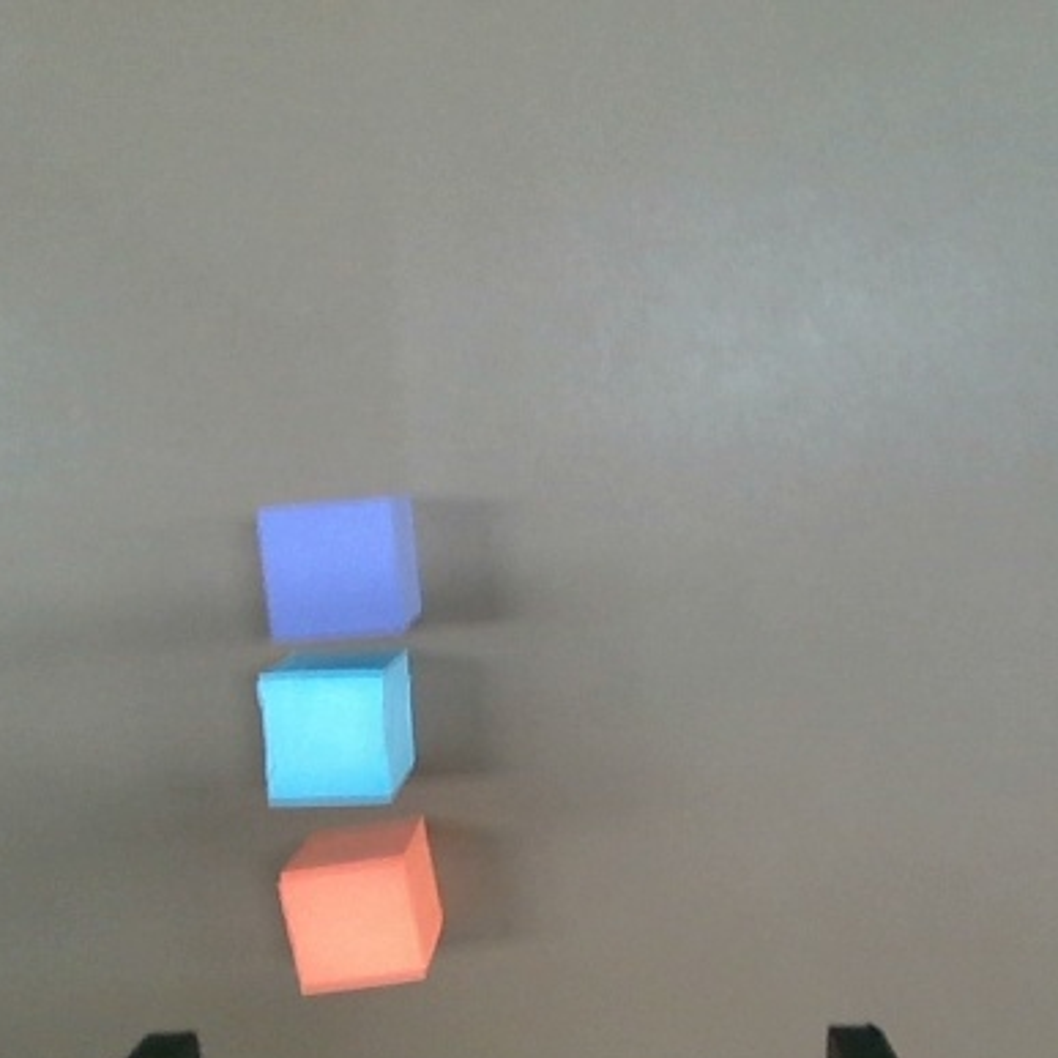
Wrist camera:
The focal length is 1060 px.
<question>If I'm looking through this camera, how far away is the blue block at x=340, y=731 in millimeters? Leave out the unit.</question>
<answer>493</answer>
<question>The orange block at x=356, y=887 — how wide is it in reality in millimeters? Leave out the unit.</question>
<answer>76</answer>
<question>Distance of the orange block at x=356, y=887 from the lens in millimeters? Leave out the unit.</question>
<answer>512</answer>
